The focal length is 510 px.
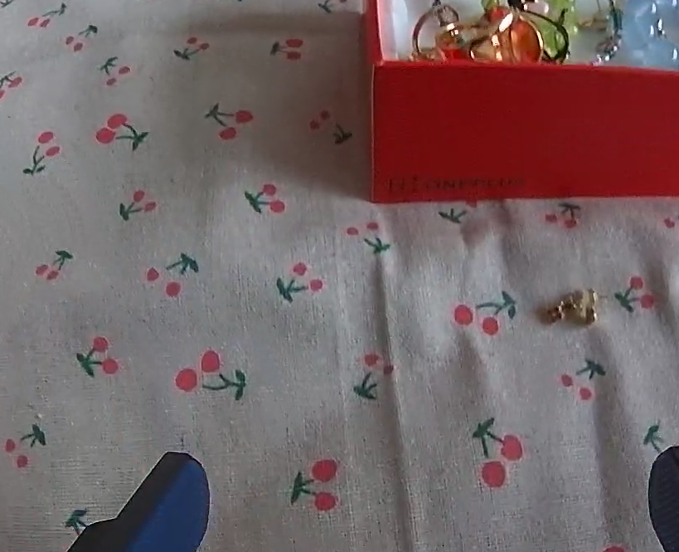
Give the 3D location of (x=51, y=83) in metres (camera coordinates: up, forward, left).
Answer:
(0.070, 0.202, 0.109)

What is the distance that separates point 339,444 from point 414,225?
0.221 ft

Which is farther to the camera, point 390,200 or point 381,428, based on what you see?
point 390,200

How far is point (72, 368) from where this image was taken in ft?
0.522

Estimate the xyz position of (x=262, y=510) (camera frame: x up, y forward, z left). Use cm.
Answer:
(-5.7, 14.2, 2.0)

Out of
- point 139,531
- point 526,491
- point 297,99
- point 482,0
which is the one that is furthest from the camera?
point 297,99

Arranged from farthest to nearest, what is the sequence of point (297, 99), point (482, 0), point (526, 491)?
point (297, 99)
point (482, 0)
point (526, 491)

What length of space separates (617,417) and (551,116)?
0.272ft

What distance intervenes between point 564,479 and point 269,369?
0.082m

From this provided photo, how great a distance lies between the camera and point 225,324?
0.163 metres

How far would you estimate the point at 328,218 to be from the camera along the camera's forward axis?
177mm

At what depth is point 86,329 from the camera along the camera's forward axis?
0.535 ft

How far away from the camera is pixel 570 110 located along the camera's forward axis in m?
0.146

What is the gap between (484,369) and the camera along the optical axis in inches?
6.19

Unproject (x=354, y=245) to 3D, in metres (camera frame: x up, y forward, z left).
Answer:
(0.009, 0.172, -0.004)

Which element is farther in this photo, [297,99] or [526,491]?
[297,99]

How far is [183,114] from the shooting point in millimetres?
191

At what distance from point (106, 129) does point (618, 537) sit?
0.641ft

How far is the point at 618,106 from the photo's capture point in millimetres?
143

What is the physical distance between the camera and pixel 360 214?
0.178 meters

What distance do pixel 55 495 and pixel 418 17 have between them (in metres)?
0.170

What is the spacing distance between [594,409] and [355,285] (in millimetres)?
73

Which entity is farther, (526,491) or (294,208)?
(294,208)
